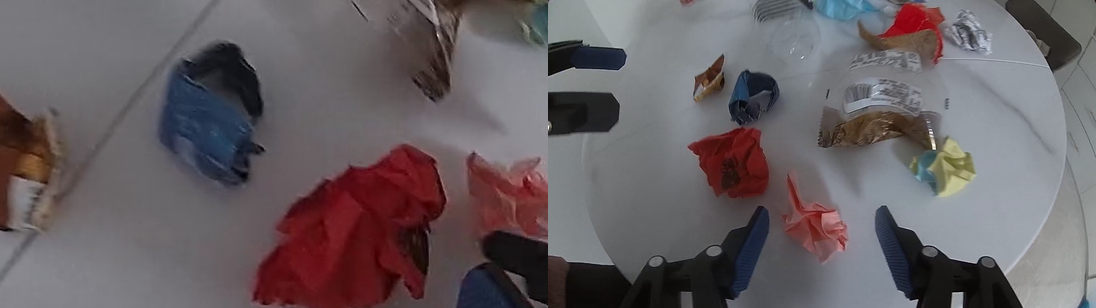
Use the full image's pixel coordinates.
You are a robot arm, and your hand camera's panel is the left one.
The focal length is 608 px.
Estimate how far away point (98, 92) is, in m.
0.240
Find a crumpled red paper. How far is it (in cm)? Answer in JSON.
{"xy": [354, 234], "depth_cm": 18.3}
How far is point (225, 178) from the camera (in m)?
0.214
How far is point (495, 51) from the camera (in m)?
0.258
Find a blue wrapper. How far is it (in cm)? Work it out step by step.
Pixel: (212, 112)
Opposite edges: (207, 178), (213, 44)
Apparent size = √((213 - 207)² + (178 - 44)²) = 134 px
Physical size ≈ 4.9 cm
Depth = focal length · physical size / apparent size = 608 · 4.9 / 134 = 22.2 cm
